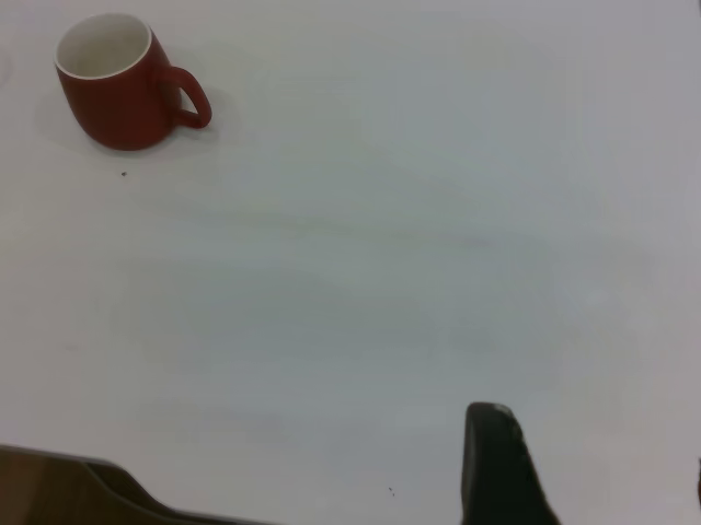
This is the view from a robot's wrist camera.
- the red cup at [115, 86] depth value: 0.527 m
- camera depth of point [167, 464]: 0.467 m
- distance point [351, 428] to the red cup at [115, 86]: 0.320 m
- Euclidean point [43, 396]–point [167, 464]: 0.110 m
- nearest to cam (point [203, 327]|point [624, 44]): point [203, 327]
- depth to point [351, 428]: 0.474 m
